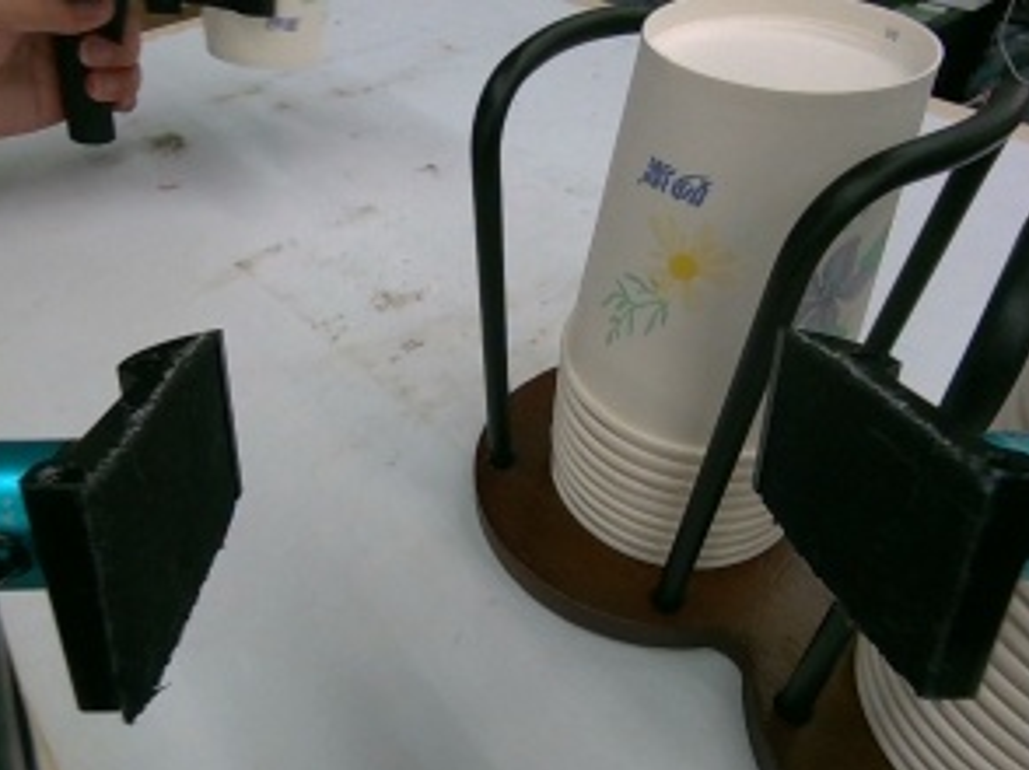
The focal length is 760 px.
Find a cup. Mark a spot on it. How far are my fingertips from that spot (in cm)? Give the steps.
Where the fingertips would meet: at (496, 463), depth ≈ 11.2 cm
Cup: at (274, 43), depth ≈ 33.9 cm
Ahead = object depth - fingertip depth = 33.9 - 11.2 = 22.7 cm
Right of the fingertips ≈ -8.1 cm
Down from the fingertips ≈ -17.4 cm
Distance = √(ahead² + right² + down²) = √(22.7² + (-8.1)² + (-17.4)²) = 29.7 cm
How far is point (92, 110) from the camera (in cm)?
38.2
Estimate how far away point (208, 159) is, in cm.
41.4
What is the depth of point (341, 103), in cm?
46.1
